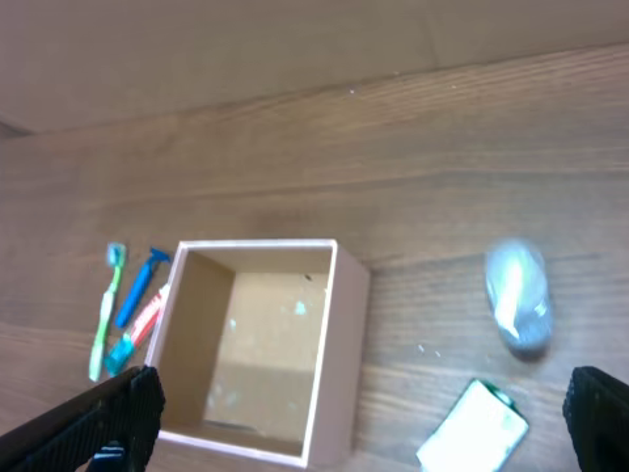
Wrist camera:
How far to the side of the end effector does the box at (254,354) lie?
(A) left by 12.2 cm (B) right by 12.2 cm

A

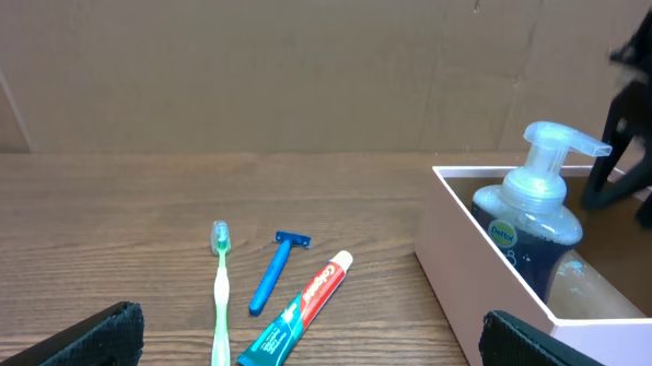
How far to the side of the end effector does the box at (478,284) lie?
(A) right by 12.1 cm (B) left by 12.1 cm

A

